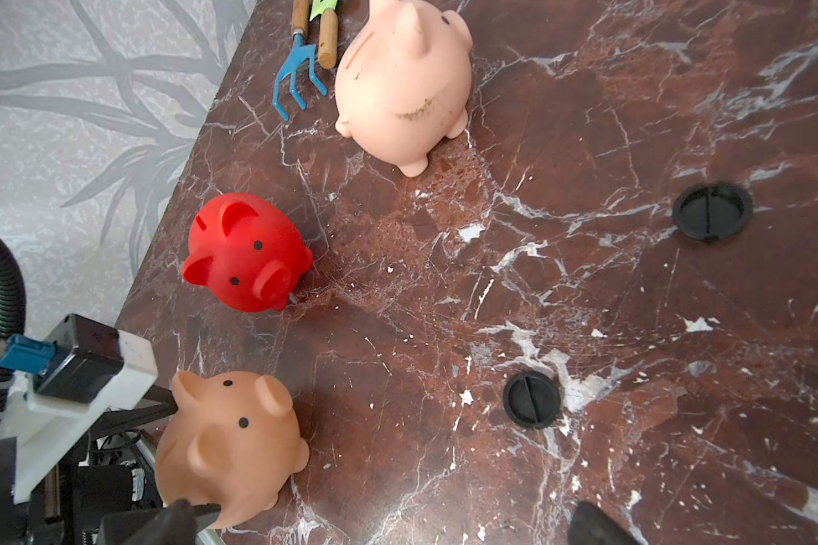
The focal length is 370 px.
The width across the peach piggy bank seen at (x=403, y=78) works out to 10.3cm.
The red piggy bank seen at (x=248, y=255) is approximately 10.7cm in width.
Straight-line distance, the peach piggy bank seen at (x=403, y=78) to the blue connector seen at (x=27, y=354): 27.7cm.
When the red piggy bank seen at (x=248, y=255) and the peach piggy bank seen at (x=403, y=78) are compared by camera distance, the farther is the red piggy bank.
